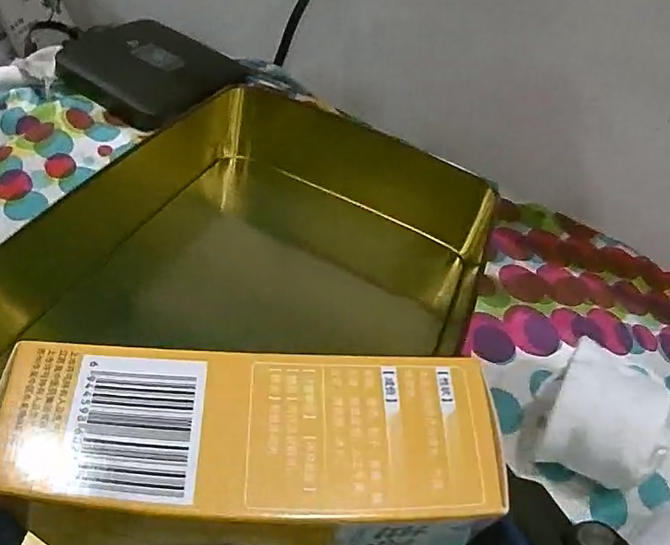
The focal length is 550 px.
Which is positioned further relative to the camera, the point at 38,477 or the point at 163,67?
the point at 163,67

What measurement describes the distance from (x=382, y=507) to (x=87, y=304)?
0.591 ft

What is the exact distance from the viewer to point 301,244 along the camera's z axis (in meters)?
0.277

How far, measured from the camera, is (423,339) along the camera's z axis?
0.830ft

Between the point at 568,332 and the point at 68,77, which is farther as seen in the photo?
the point at 68,77

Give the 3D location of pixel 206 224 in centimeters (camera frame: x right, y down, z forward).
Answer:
(-6.5, -2.5, 27.0)

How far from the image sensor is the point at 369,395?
0.291ft

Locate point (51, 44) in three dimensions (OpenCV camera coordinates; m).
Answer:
(-0.208, -0.175, 0.347)

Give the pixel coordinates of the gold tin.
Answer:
(245, 242)

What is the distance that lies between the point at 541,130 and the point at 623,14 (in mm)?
101

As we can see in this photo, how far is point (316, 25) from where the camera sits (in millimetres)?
362

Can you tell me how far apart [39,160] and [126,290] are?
11.4 cm

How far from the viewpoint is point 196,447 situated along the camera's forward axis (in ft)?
0.261

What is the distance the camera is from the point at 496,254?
1.041 ft

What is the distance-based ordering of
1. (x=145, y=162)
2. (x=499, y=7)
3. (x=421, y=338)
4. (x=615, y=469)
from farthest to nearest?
(x=499, y=7)
(x=421, y=338)
(x=145, y=162)
(x=615, y=469)

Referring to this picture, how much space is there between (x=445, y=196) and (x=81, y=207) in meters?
0.179

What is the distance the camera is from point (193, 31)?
396mm

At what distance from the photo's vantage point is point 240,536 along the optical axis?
8.0 cm
